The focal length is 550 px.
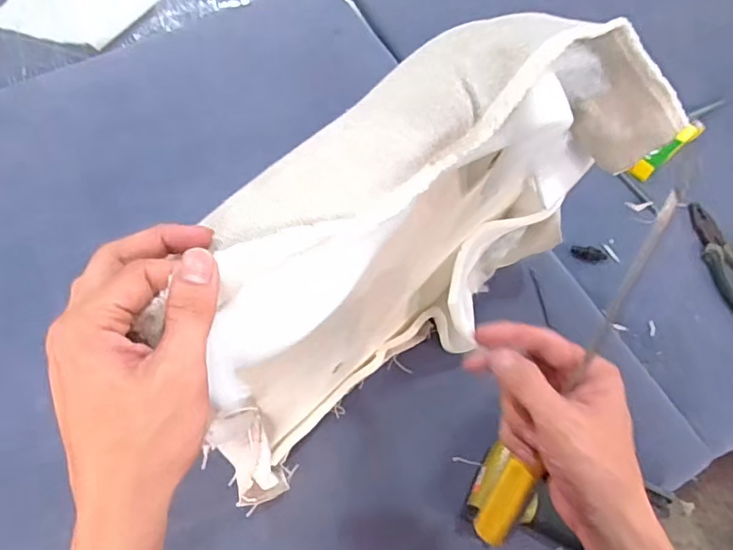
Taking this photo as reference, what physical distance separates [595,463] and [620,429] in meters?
0.033

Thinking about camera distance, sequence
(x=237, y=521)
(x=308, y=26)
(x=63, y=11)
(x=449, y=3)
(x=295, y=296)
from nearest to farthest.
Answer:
1. (x=295, y=296)
2. (x=237, y=521)
3. (x=308, y=26)
4. (x=449, y=3)
5. (x=63, y=11)

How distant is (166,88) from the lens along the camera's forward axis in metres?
0.969

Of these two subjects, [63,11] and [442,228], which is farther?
[63,11]

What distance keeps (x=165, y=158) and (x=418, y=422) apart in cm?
59.2

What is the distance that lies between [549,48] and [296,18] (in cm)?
81.6

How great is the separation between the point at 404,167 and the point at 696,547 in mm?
1380

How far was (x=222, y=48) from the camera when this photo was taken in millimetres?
1019

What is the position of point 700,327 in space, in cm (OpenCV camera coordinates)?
(43.8, 6.9, 73.5)

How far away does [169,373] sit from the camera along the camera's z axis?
226 mm

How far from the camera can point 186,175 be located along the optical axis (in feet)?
2.895

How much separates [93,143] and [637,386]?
89.4 centimetres

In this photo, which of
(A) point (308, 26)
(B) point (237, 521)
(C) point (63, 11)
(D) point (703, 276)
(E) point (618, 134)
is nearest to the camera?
(E) point (618, 134)

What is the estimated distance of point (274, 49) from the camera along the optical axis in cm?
100.3

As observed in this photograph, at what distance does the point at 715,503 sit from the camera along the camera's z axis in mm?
1316

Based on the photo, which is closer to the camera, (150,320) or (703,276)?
(150,320)

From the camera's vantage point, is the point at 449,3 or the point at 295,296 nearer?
the point at 295,296

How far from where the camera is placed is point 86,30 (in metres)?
1.206

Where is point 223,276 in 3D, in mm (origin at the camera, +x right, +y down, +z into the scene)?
(-70, 1, 268)

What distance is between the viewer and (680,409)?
676 mm

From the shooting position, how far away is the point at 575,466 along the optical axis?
0.313 metres

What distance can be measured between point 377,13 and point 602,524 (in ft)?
3.375

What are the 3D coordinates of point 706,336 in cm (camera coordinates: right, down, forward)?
(44.3, 8.0, 73.0)
